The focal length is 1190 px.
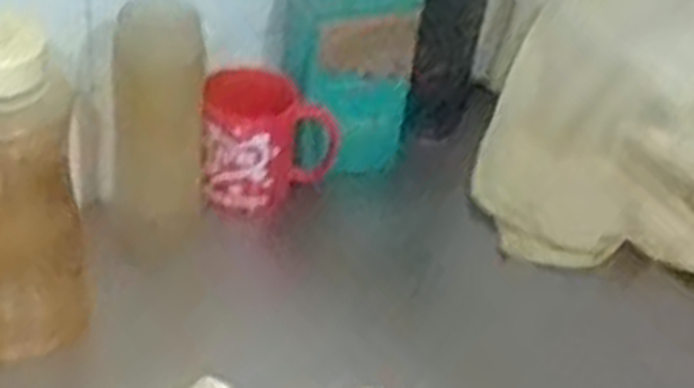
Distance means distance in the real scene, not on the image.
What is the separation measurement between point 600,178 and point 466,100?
124mm

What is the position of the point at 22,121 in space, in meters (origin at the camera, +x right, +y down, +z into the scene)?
(-0.195, -0.044, 0.712)

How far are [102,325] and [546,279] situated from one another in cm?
35.1

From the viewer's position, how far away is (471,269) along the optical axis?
0.973 metres

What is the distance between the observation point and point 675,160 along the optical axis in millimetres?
927

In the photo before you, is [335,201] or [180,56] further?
[335,201]

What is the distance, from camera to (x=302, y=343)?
943 mm

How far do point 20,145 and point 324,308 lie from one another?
0.321m

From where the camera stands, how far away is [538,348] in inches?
38.15

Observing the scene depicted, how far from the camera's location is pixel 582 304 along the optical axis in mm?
949

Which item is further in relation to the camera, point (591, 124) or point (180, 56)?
point (591, 124)

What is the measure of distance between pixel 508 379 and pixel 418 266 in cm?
11.8

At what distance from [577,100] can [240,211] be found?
0.282m

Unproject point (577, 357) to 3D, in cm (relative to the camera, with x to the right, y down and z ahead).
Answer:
(18.5, 13.2, 96.0)

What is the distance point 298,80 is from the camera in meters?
0.914

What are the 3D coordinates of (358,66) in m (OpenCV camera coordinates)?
(0.009, -0.097, 0.908)

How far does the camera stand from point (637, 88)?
3.054 ft

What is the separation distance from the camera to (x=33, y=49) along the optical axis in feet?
2.305

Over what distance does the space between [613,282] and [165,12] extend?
402mm

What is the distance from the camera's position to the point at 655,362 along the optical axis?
0.936m

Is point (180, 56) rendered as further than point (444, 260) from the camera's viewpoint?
No
